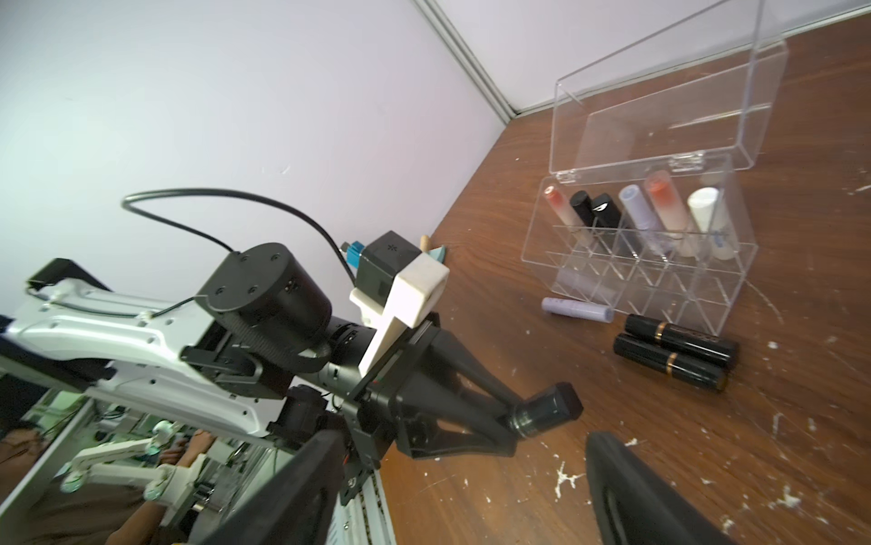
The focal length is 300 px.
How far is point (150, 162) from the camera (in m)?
0.56
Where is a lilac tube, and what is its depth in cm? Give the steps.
Position in the image: (577, 309)
Edges: (541, 303), (613, 315)
Size in the image = √((613 − 541)² + (315 − 303)²) = 73 px
True size ≈ 8.2 cm
Depth = focal length × true size / size in the image = 300 × 8.2 / 73 = 33.7 cm
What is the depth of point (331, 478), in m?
0.09
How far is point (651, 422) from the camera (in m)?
0.25
